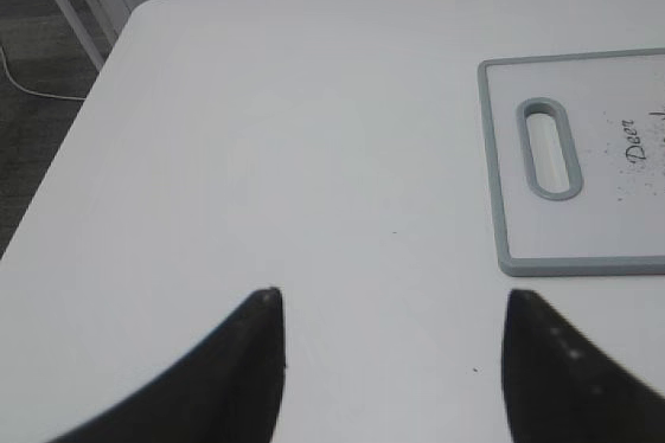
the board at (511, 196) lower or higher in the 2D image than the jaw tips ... higher
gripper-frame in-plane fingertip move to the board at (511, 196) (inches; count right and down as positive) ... [4, 4]
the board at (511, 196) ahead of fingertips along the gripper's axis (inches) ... 12
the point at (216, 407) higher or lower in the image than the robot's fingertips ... lower
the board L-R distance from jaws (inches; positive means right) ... 4
